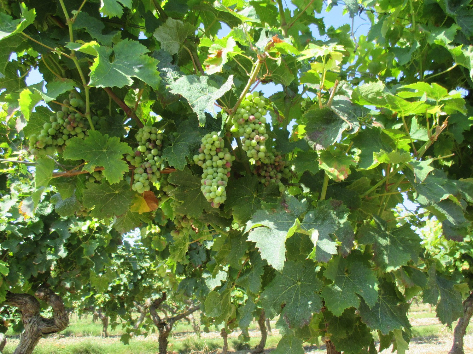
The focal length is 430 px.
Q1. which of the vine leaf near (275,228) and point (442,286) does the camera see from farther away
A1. point (442,286)

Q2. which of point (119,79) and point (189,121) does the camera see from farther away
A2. point (189,121)

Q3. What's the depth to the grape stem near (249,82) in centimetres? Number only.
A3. 78.8

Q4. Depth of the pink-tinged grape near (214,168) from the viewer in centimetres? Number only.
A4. 81.1

